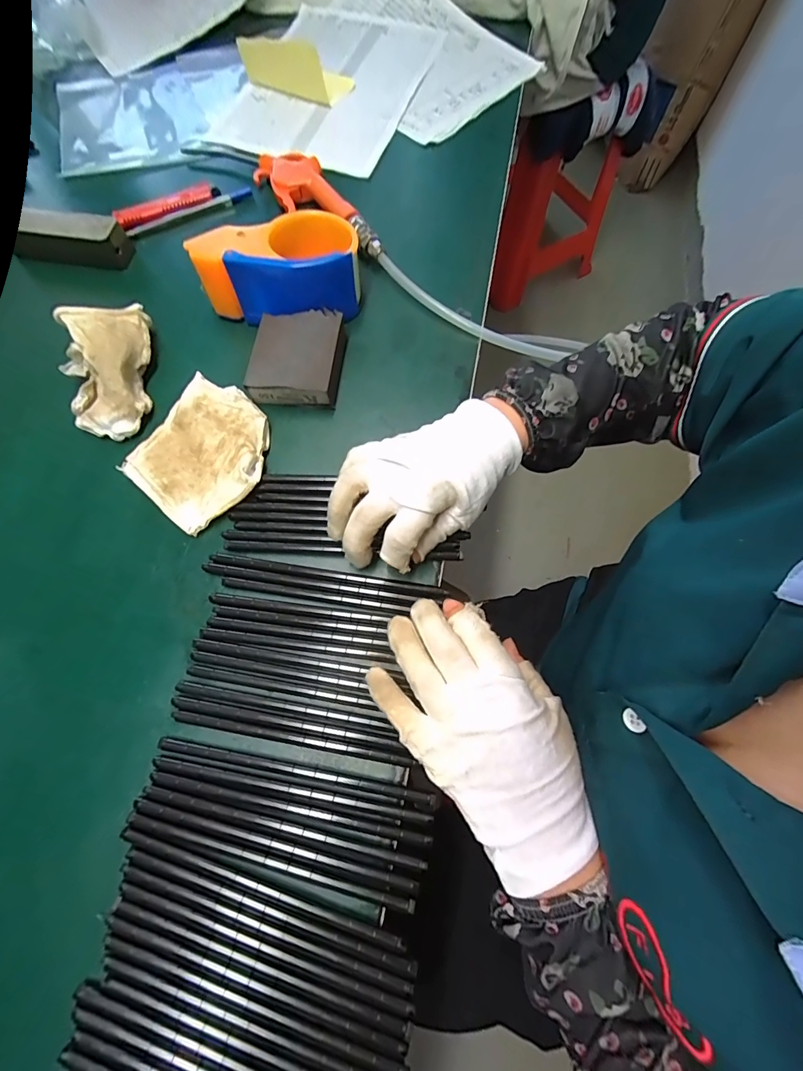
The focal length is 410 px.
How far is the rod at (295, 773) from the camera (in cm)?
25.1
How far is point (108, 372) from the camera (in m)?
0.319
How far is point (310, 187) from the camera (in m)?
0.401
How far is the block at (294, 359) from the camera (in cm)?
35.0
